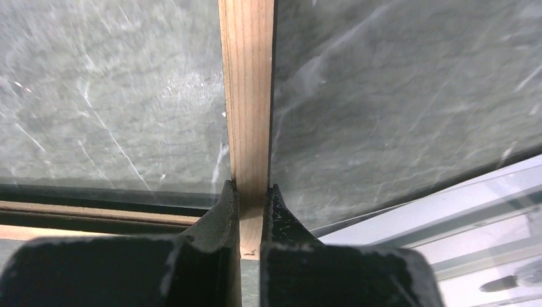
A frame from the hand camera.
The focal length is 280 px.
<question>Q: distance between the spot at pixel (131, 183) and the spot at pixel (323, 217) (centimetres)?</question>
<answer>My estimate is 13.0 cm.</answer>
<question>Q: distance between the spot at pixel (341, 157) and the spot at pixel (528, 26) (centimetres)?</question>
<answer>My estimate is 9.6 cm.</answer>
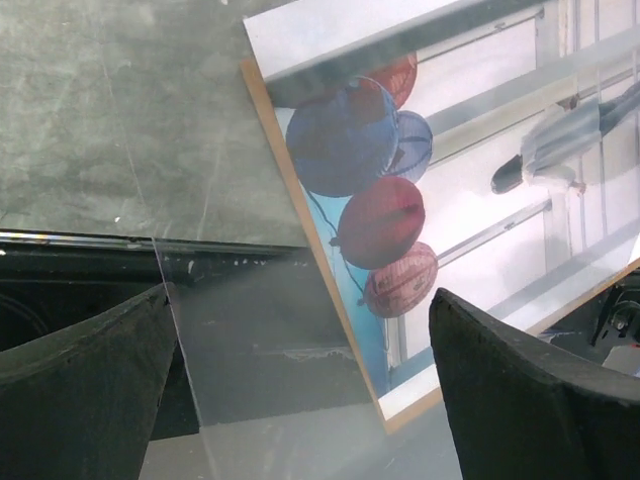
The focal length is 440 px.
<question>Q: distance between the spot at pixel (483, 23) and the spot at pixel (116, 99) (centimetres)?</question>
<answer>My estimate is 20.0 cm.</answer>
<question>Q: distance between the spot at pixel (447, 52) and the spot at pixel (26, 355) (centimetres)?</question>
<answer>My estimate is 24.1 cm.</answer>
